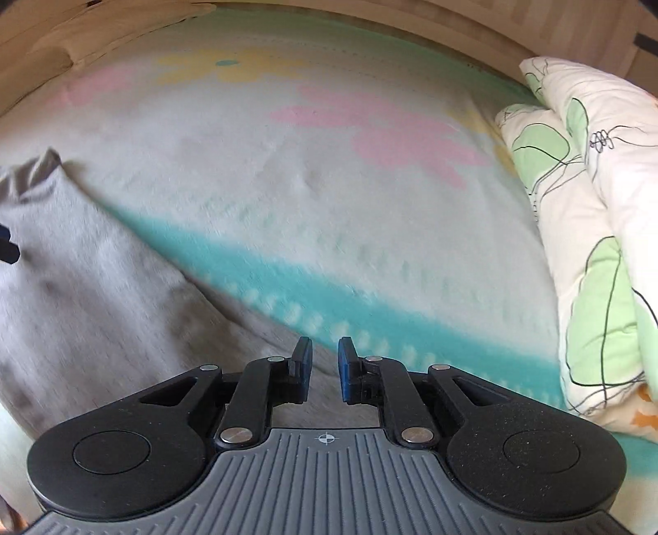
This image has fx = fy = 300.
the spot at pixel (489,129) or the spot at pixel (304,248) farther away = the spot at pixel (489,129)
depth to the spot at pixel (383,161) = 33.7 centimeters
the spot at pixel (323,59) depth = 52.9 centimeters
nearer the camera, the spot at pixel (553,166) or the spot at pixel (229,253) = the spot at pixel (229,253)
